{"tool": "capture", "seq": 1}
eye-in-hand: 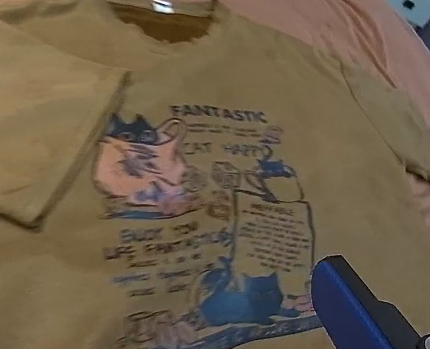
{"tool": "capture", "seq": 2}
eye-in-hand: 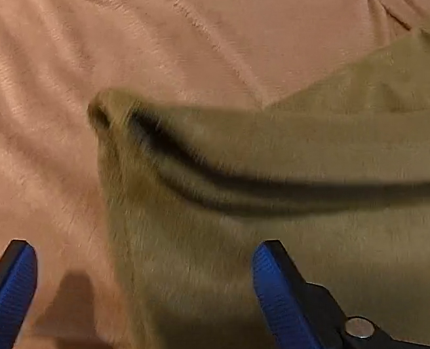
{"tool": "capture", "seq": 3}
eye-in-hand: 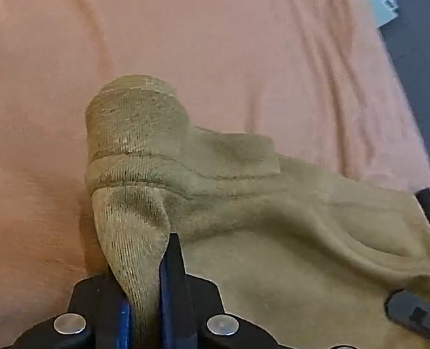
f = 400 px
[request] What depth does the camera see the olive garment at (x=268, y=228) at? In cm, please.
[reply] 17.7
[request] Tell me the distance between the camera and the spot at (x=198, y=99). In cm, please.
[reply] 25.5
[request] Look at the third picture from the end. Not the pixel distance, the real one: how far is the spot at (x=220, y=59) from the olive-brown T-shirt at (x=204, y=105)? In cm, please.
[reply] 8.6
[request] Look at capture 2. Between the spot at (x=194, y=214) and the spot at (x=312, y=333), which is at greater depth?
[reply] spot at (x=194, y=214)
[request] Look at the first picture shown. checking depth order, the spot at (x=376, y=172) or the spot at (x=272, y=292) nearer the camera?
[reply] spot at (x=272, y=292)
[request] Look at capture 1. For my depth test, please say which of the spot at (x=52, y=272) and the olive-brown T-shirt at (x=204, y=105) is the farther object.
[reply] olive-brown T-shirt at (x=204, y=105)
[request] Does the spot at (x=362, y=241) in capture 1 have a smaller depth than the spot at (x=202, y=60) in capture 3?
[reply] no
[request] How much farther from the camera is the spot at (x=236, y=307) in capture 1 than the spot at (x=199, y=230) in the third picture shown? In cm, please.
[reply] 13.5
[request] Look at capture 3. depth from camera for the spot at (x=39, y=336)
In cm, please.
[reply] 7.0
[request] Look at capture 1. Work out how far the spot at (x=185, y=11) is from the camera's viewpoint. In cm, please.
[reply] 48.6
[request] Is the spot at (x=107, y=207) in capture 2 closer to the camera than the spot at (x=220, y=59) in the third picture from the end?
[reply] yes
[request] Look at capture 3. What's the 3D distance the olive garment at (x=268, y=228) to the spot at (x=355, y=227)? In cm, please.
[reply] 7.8
